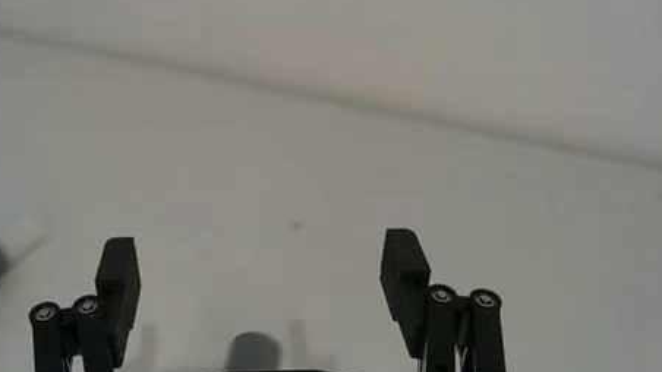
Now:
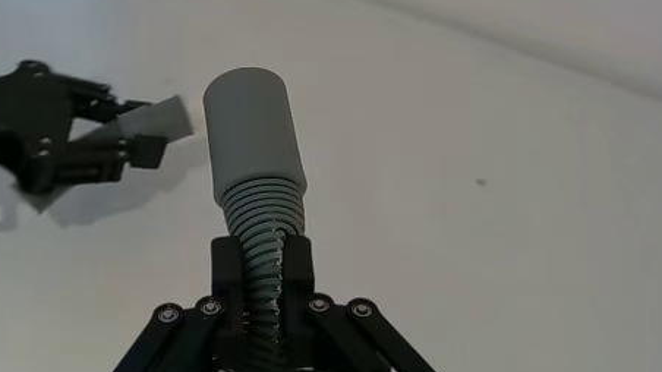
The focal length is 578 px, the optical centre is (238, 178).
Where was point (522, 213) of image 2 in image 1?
[289, 286]
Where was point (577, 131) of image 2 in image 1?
[323, 209]
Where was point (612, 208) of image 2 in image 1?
[358, 269]
